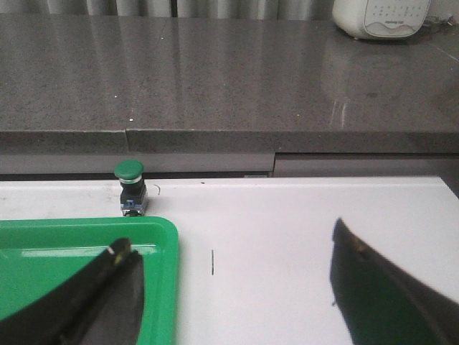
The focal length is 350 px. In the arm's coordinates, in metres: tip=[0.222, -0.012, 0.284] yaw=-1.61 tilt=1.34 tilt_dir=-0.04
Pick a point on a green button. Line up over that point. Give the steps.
Green button: pixel (130, 169)
Where the gripper would land: below the picture
Gap right in the picture: about -0.136 m
Gap up in the picture: about 0.310 m
Picture right, in the arm's axes = (cos(yaw), sin(yaw)) = (cos(-1.61), sin(-1.61)) = (-0.039, -0.999)
Picture up, in the arm's axes = (-sin(yaw), cos(yaw)) = (0.999, -0.039)
Move = gap right * picture right + gap up * picture up = -0.136 * (-0.039, -0.999) + 0.310 * (0.999, -0.039) = (0.315, 0.124) m
New position = tip + move = (0.222, -0.012) + (0.315, 0.124) = (0.537, 0.112) m
Length of the move = sqrt(0.315^2 + 0.124^2) = 0.339 m
Already lined up (within 0.02 m)? 0.339 >= 0.02, so no
